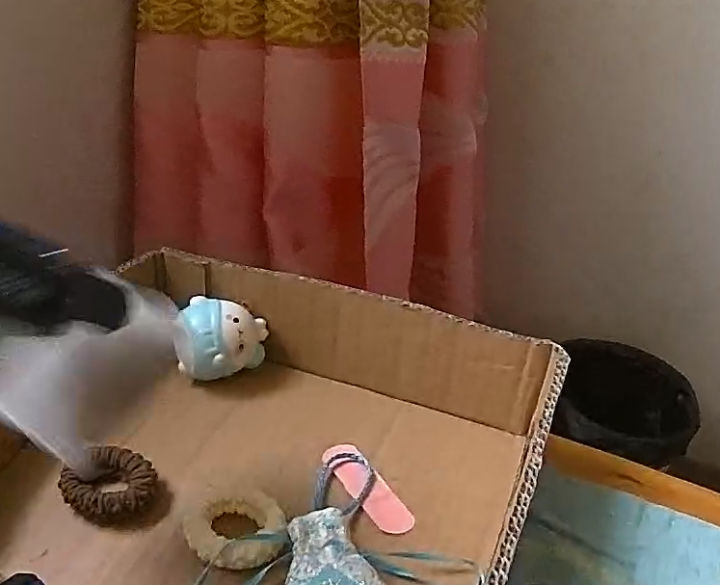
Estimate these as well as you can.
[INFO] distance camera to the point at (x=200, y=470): 13.8 in.
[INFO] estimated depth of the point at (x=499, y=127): 40.2 in.
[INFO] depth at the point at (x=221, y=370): 15.7 in.
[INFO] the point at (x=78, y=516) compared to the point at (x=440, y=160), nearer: The point at (x=78, y=516).
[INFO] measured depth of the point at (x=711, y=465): 43.9 in.
